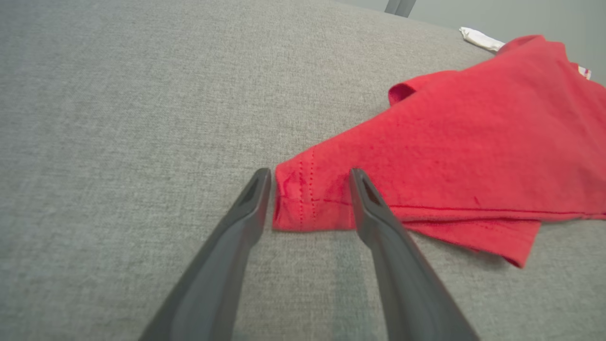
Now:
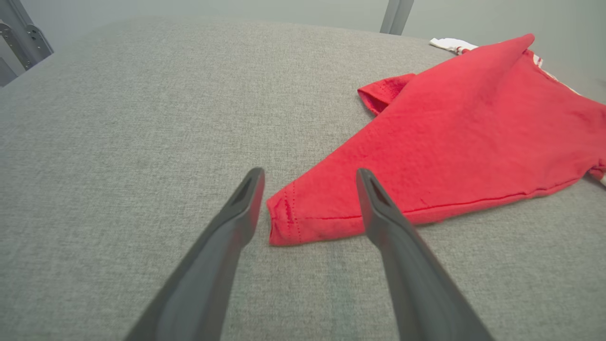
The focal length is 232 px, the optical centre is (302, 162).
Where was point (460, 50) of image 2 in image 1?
[490, 48]
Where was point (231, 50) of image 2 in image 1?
[191, 27]
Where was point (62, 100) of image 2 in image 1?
out of view
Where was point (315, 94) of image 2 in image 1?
[310, 111]
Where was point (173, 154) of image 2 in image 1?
[59, 228]
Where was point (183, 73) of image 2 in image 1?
[109, 62]
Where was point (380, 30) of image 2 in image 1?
[386, 9]
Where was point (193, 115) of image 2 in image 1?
[108, 145]
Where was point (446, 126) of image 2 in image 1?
[512, 192]
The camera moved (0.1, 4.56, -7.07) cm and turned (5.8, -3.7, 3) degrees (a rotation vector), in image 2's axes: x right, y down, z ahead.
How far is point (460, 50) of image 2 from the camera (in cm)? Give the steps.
In image 1: (490, 48)
Lens distortion: too large to triangulate
Depth ≈ 34.1 cm
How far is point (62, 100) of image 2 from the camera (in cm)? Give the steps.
In image 1: out of view, so can't triangulate
Depth ≈ 19.0 cm
